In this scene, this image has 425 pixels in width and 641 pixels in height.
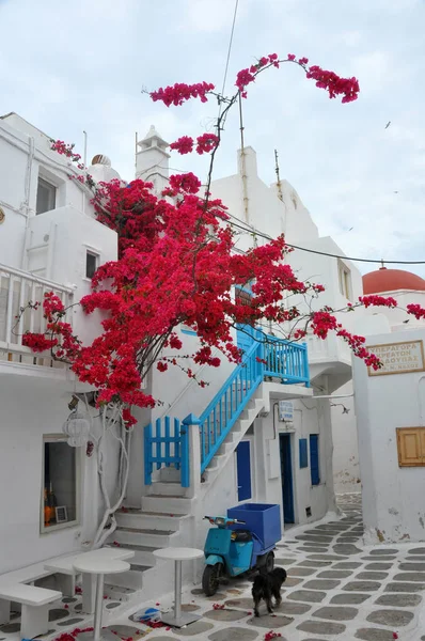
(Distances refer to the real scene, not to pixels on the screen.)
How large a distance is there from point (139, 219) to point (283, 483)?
24.4 ft

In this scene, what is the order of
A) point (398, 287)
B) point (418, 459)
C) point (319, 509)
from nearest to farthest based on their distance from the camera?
point (418, 459)
point (319, 509)
point (398, 287)

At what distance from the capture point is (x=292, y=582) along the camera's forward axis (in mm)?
7555

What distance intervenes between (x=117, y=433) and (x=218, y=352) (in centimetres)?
300

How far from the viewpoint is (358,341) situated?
339 inches

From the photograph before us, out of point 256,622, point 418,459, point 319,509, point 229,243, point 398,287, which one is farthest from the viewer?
point 398,287

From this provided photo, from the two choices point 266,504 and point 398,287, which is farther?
point 398,287

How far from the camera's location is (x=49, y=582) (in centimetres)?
692

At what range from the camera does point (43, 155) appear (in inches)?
314

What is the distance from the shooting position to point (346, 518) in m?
13.7

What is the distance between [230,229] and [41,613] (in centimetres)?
680

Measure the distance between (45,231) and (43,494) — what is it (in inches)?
143

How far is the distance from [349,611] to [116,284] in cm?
521

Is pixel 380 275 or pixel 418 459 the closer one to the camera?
pixel 418 459

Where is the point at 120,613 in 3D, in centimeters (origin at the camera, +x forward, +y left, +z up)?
(621, 111, -353)

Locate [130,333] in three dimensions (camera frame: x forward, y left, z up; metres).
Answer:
(6.60, 1.04, -0.17)

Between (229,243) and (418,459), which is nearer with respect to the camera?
(229,243)

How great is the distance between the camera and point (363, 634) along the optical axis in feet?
17.9

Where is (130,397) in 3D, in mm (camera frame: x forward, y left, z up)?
(6402, 1013, -960)

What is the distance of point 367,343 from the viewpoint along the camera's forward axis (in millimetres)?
10930

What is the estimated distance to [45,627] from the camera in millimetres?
5645

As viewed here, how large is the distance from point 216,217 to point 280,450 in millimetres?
5775

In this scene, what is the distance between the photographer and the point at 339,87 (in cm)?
480
